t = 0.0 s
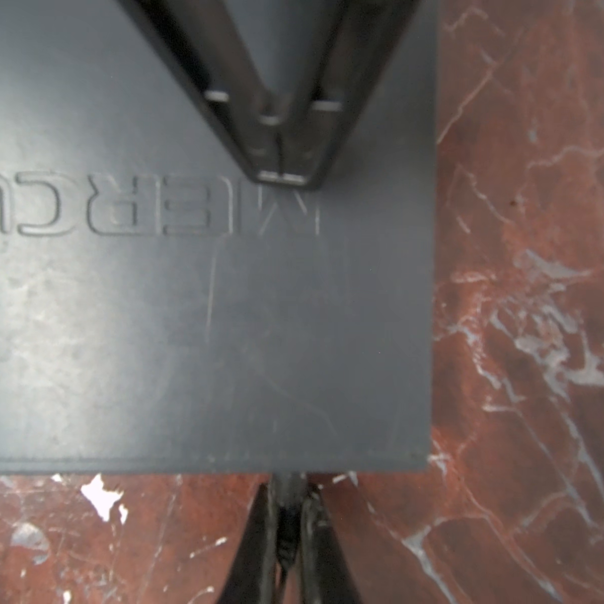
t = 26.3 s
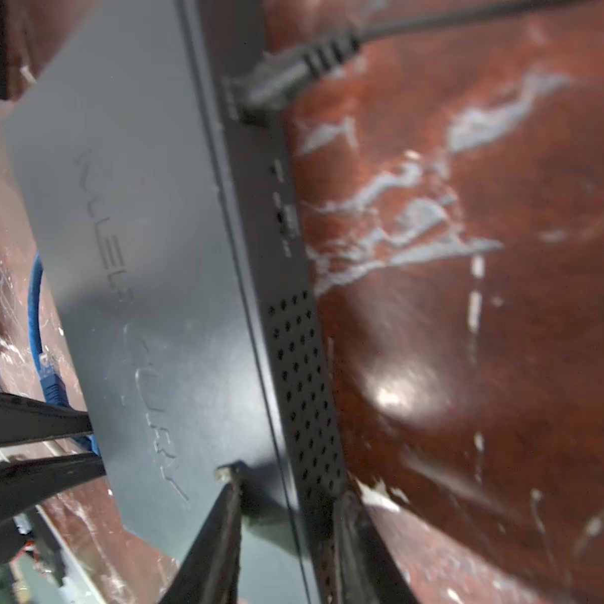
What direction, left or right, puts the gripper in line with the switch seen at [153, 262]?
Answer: Left
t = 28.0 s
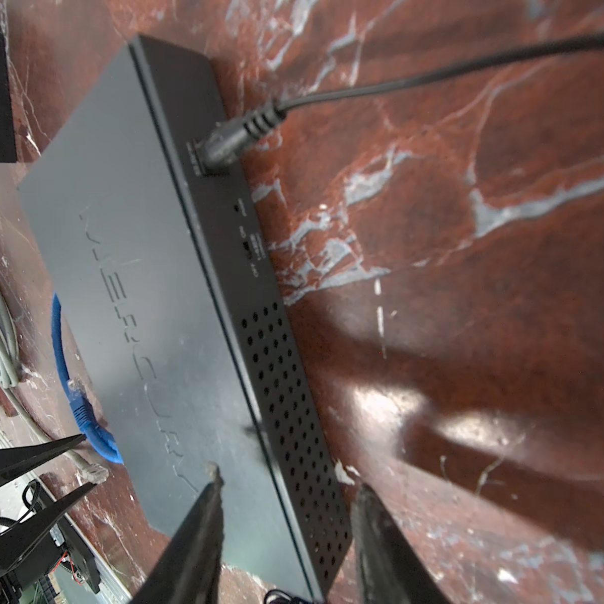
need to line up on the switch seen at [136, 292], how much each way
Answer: Left 4.8 cm, up 4.0 cm
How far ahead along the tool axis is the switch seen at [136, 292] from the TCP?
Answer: ~4.2 cm
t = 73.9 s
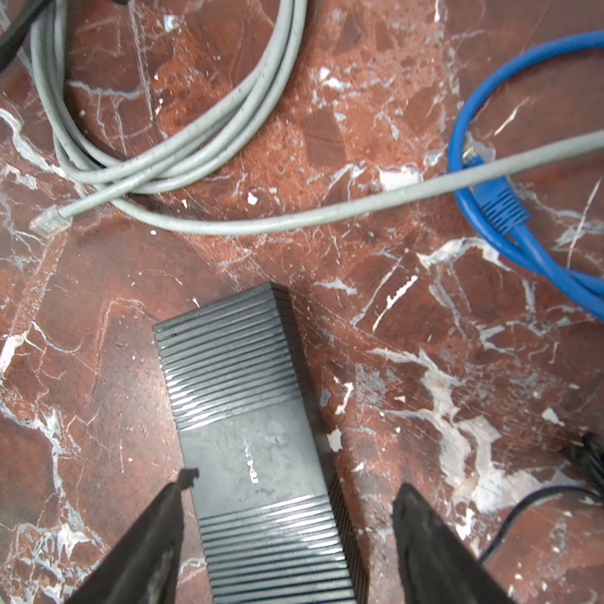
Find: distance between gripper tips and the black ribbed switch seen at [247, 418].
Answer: ~6.3 cm
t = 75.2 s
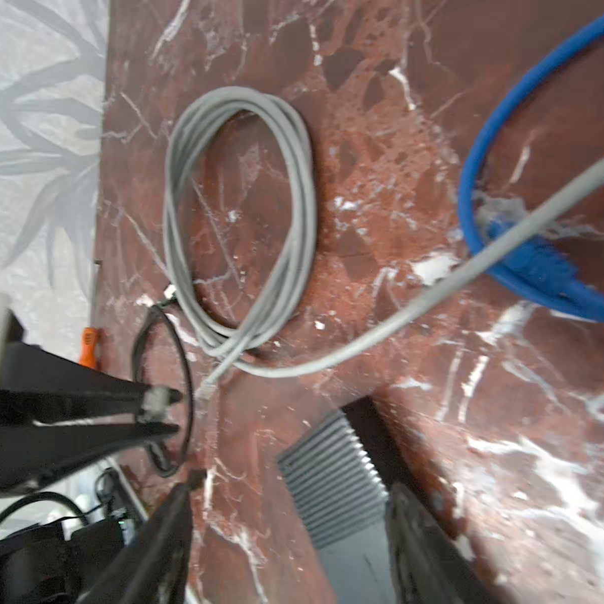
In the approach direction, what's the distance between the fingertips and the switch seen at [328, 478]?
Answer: ~6.1 cm
